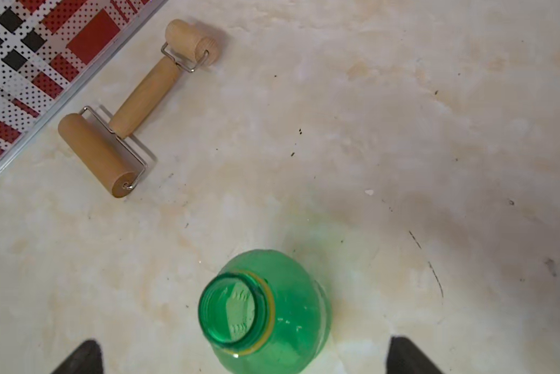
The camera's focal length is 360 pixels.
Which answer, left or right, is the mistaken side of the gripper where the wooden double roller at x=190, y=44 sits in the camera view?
right
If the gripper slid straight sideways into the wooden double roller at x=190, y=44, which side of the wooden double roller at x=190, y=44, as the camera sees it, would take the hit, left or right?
right
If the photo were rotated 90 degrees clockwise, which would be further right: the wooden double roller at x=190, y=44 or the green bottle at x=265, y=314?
the wooden double roller
